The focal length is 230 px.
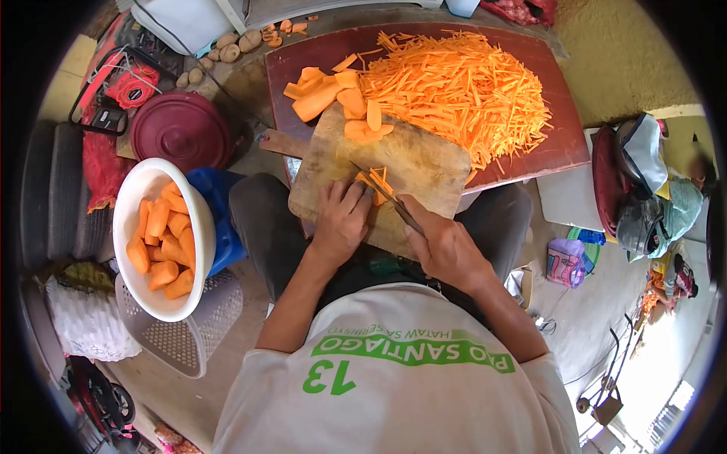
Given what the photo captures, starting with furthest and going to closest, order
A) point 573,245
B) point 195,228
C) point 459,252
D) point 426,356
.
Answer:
1. point 573,245
2. point 195,228
3. point 459,252
4. point 426,356

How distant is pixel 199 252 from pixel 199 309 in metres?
0.313

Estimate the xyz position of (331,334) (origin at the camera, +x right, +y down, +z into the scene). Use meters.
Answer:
(-0.052, 0.123, 0.278)

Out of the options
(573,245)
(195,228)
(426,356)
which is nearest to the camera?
(426,356)

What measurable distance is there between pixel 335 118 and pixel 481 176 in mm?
313

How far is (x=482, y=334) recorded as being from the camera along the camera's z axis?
27.6 centimetres

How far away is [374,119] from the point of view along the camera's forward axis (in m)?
0.364

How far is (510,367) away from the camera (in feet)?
0.704

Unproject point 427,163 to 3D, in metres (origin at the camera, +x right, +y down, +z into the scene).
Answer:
(0.100, -0.135, 0.399)

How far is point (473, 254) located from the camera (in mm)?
301

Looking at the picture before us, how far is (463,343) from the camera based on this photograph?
0.793 feet

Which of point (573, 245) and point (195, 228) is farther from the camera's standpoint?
point (573, 245)

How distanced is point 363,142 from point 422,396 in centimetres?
38.5

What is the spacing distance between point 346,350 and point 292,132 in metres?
0.377

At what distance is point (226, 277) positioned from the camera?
2.576ft

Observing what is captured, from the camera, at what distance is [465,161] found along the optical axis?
1.309 feet

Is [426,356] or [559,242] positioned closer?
[426,356]

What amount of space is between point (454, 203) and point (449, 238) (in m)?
0.147

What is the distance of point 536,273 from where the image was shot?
0.966 metres

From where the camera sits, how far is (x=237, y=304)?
0.766m

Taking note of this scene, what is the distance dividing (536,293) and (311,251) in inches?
46.43

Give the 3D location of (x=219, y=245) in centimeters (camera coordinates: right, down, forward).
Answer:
(-37.6, 1.9, 48.2)
